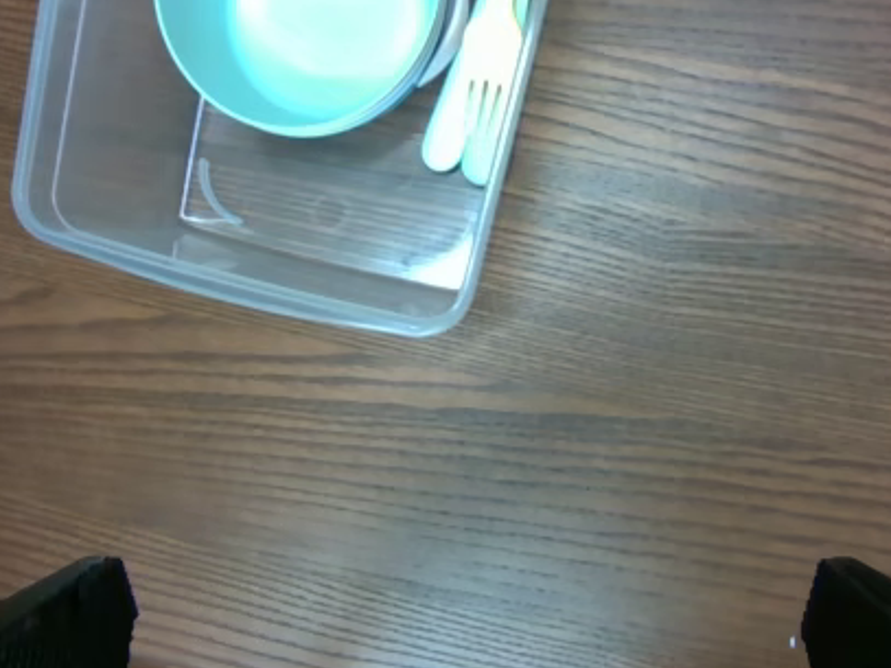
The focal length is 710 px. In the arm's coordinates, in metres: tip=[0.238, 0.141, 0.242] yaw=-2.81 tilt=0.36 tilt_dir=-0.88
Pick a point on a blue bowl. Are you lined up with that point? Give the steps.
Blue bowl: at (301, 25)
Going straight down, the gripper lands at: (530, 366)
Error right in the picture ≈ -0.108 m
Error up in the picture ≈ 0.160 m
Picture right, in the arm's axes = (cos(yaw), sin(yaw)) = (cos(-2.81), sin(-2.81)) = (-0.946, -0.326)
Picture up, in the arm's axes = (-sin(yaw), cos(yaw)) = (0.326, -0.946)
Move = error right · picture right + error up · picture up = -0.108 · (-0.946, -0.326) + 0.160 · (0.326, -0.946) = (0.154, -0.116) m
Target = tip + move = (0.238, 0.141) + (0.154, -0.116) = (0.392, 0.025) m
Distance to move = √(0.154² + (-0.116)²) = 0.193 m
Lined up (within 0.02 m)? 0.193 ≥ 0.02, so no
